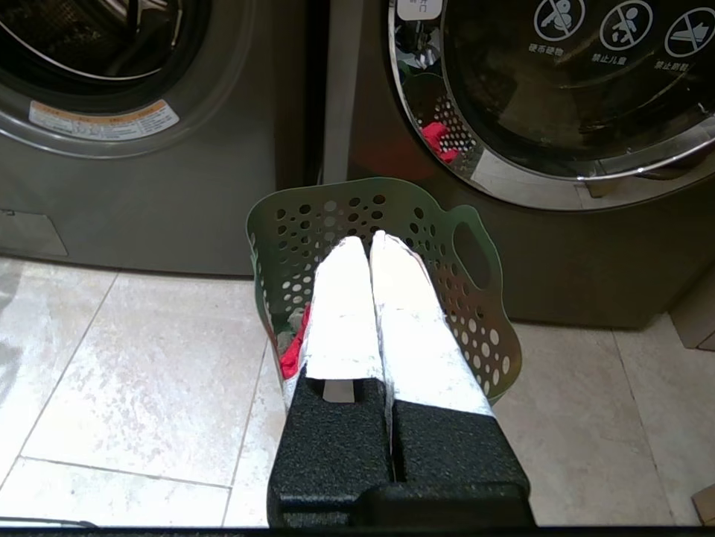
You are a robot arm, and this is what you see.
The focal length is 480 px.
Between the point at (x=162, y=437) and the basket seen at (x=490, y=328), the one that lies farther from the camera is the point at (x=162, y=437).
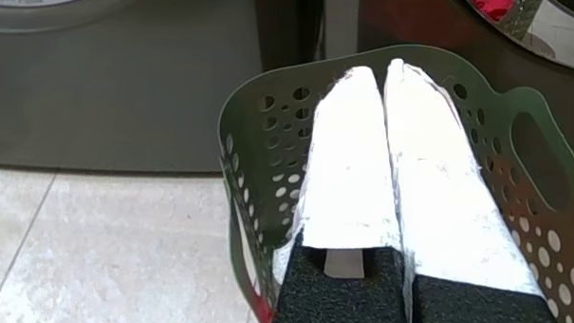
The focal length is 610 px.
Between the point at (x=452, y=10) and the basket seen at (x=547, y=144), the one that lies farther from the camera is the point at (x=452, y=10).
